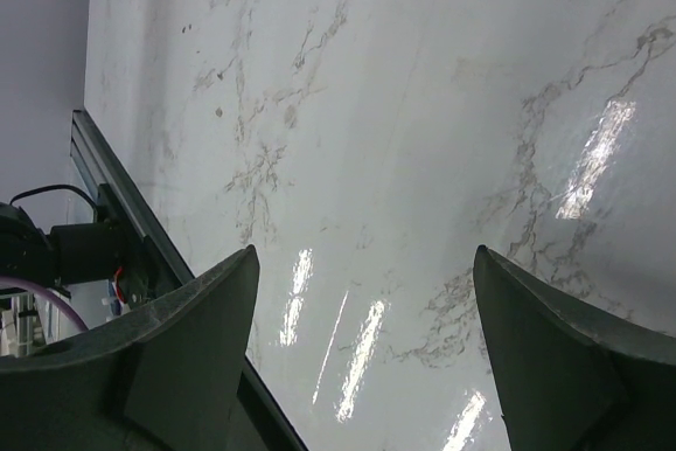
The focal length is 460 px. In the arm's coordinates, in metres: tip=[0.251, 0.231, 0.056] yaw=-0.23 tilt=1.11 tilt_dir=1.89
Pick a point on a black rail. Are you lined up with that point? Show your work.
Black rail: pixel (145, 219)
Where the gripper would land if lowered vertically: (449, 249)
Gap right in the picture ≈ -0.386 m
Gap up in the picture ≈ 0.002 m
Picture right, in the arm's axes = (cos(yaw), sin(yaw)) = (cos(-0.23), sin(-0.23)) = (0.974, -0.228)
Picture up, in the arm's axes = (-sin(yaw), cos(yaw)) = (0.228, 0.974)
Move = gap right · picture right + gap up · picture up = -0.386 · (0.974, -0.228) + 0.002 · (0.228, 0.974) = (-0.376, 0.090) m
Target = tip + move = (0.251, 0.231) + (-0.376, 0.090) = (-0.125, 0.321) m
Distance to move = √((-0.376)² + 0.090²) = 0.387 m
Lined up (within 0.02 m)? 0.387 ≥ 0.02, so no
